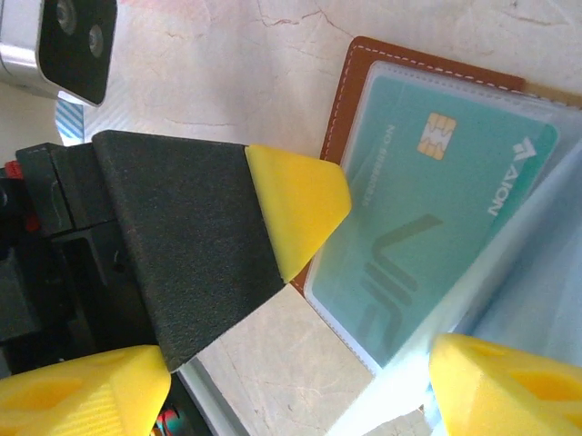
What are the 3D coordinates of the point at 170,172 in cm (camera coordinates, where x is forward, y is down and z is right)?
(8.5, -1.1, -2.8)

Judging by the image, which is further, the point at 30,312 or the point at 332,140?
the point at 332,140

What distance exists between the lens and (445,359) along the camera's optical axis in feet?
0.276

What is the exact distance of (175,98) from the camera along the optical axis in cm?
23.6

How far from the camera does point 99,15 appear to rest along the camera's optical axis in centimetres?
12.6

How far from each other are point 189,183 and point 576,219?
0.292 ft

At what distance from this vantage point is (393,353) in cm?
12.7

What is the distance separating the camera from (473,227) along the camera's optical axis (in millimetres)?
99

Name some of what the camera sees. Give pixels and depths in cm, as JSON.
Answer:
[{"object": "teal-green credit card", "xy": [436, 209], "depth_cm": 10.7}]

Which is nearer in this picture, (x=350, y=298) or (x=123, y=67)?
(x=350, y=298)

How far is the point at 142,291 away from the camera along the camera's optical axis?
0.276ft

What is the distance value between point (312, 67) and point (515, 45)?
0.236 ft

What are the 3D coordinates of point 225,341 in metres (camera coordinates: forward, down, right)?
(0.232, 0.080, -0.039)

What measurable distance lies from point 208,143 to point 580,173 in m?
0.084

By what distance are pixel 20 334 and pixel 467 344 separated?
0.318 ft

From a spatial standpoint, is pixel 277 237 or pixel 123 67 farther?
pixel 123 67

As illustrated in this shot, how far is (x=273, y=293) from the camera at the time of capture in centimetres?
9.1

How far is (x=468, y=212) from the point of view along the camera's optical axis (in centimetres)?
9.9
